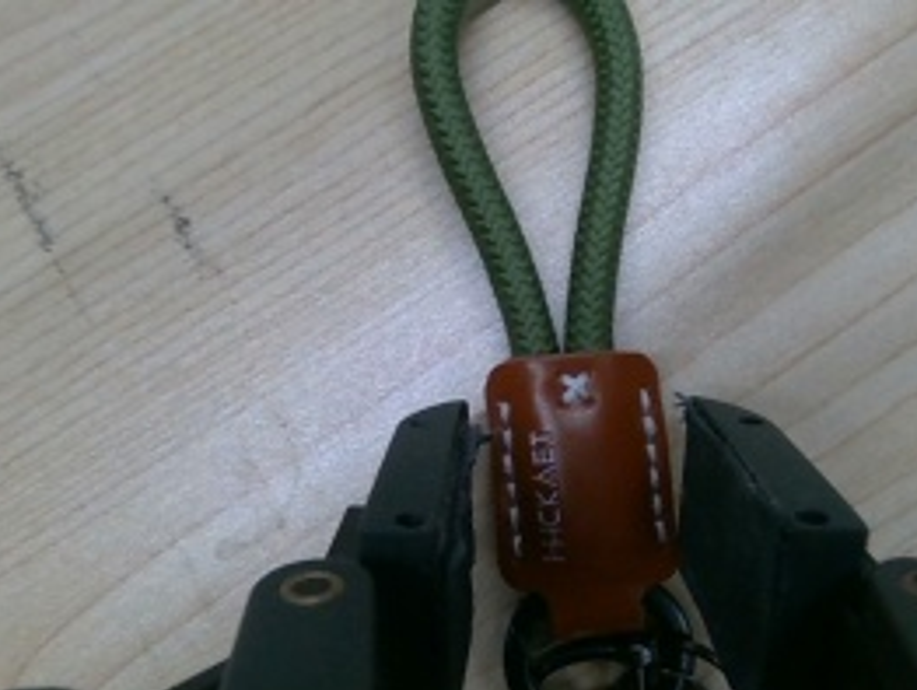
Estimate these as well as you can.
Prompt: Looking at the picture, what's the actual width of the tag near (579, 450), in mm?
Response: 21 mm

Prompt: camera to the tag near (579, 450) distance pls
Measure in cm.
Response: 8.9 cm

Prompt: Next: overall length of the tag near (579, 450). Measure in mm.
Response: 33 mm

